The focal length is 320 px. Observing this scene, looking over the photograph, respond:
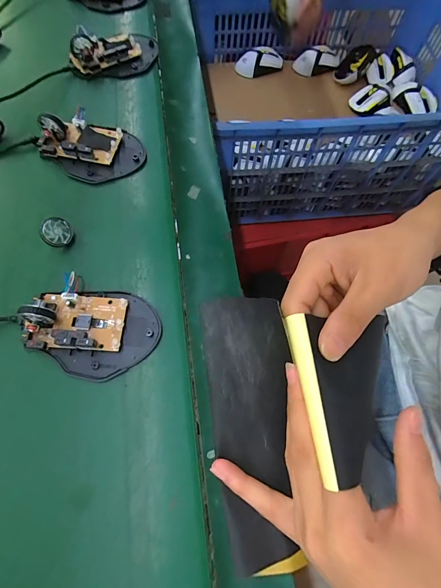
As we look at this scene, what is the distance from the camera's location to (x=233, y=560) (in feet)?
0.67

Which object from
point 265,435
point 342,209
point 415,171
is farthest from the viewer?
point 342,209

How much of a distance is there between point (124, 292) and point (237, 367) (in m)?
0.12

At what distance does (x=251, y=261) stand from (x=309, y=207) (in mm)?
265

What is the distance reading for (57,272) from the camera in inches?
11.23

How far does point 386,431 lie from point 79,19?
0.64 meters

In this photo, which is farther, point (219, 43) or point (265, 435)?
point (219, 43)

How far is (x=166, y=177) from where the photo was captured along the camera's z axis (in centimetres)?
32.5

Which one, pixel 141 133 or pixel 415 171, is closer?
pixel 141 133

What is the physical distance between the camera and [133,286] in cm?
28.0

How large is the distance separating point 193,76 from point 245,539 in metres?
0.45

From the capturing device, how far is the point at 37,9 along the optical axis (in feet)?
1.40

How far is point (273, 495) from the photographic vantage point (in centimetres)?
21.3

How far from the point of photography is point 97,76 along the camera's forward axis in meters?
0.37

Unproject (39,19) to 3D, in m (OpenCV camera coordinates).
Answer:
(-0.240, -0.364, 0.419)

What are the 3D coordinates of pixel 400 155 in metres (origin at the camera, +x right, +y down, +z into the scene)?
(0.387, -0.297, 0.676)

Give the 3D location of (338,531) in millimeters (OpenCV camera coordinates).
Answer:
(61, 123, 164)

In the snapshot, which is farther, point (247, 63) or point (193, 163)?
point (247, 63)

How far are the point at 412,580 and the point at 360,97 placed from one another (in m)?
0.86

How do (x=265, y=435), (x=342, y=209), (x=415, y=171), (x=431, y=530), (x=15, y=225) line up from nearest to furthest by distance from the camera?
(x=431, y=530) < (x=265, y=435) < (x=15, y=225) < (x=415, y=171) < (x=342, y=209)

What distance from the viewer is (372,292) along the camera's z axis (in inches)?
7.94

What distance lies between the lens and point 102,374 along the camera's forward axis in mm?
248

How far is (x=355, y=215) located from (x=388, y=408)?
24.83 inches
